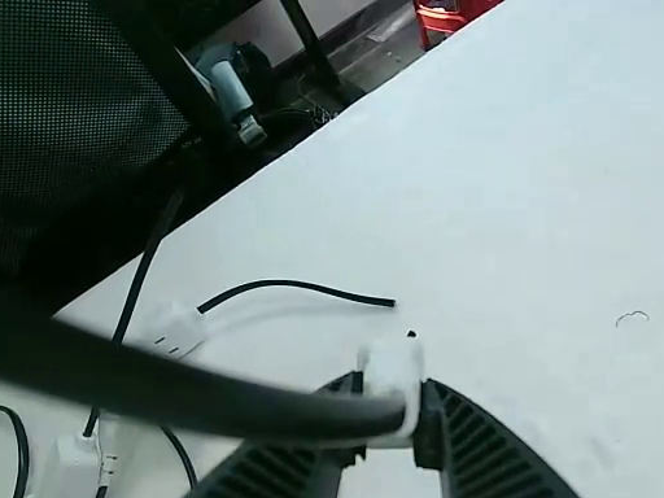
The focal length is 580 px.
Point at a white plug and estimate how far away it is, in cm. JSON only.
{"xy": [175, 331], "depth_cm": 34.3}
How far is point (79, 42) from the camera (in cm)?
53.0
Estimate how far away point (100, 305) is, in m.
0.422
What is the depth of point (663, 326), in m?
0.253
